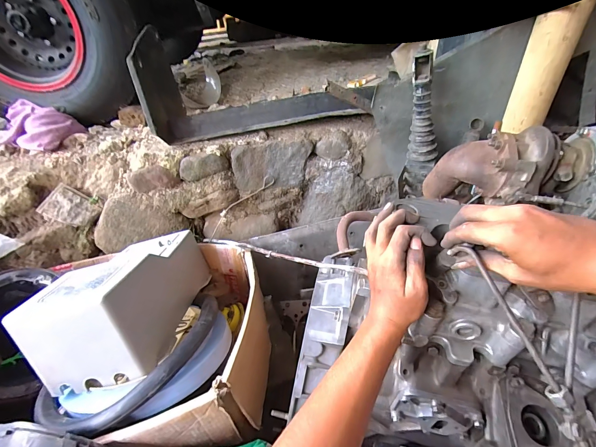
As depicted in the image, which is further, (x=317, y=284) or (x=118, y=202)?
(x=118, y=202)

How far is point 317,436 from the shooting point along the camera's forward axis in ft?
0.882

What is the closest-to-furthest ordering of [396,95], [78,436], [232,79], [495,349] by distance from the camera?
[495,349], [78,436], [396,95], [232,79]

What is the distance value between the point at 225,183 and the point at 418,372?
2.158ft

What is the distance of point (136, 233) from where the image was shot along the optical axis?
33.28 inches

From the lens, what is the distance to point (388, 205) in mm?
392

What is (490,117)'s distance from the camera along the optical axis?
79.4 cm

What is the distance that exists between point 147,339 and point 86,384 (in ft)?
0.410

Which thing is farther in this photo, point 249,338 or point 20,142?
point 20,142

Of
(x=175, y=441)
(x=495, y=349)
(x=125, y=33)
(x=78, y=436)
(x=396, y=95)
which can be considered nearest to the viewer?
(x=495, y=349)

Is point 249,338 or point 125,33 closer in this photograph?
point 249,338

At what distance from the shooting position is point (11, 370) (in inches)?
25.59

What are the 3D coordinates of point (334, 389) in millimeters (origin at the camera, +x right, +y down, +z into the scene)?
(37, 170, 308)

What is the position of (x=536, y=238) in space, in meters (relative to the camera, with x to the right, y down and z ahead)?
(0.197, 0.012, 0.246)

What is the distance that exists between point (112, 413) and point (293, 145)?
0.691m

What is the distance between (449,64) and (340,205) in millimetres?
463

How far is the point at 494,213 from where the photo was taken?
0.278 meters

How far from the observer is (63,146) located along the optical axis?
2.875 ft

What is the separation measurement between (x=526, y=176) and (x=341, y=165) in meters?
0.495

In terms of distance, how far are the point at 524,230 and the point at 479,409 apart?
1.003 ft

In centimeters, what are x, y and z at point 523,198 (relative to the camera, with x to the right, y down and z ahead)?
(34.2, -3.9, 45.3)

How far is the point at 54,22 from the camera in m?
0.859

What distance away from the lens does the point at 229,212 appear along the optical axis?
2.969 ft
